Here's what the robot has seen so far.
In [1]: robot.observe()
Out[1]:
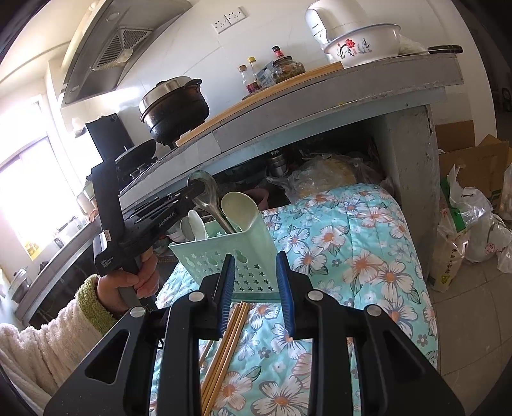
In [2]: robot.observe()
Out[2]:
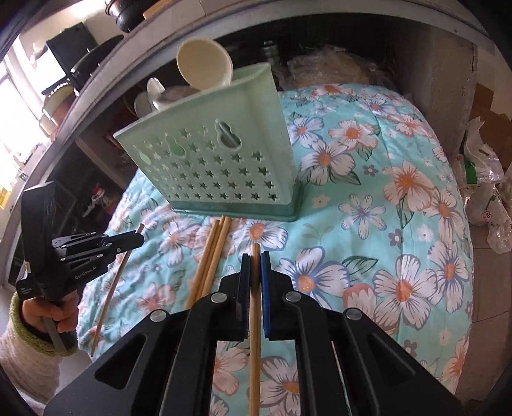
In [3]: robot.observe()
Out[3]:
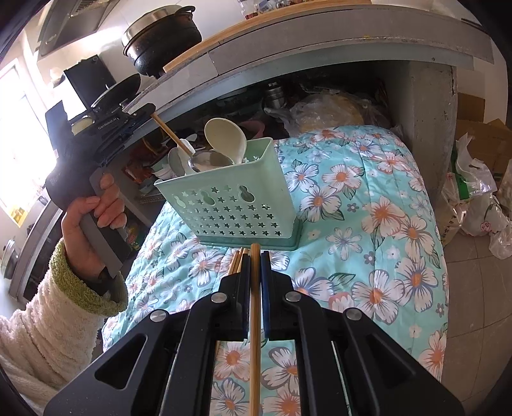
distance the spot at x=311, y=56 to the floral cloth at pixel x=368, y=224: 29.7 cm
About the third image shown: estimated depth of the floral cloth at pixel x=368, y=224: 23.0 cm
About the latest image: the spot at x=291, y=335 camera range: 6.6 cm
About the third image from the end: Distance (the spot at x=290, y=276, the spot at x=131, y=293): 21.8 cm
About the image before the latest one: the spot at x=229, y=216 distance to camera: 22.8 cm
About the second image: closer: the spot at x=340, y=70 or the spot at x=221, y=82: The spot at x=221, y=82
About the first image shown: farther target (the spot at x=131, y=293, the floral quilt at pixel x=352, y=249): The floral quilt at pixel x=352, y=249
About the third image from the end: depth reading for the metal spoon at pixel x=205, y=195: 28.9 cm
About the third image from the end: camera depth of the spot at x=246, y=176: 96.8 cm
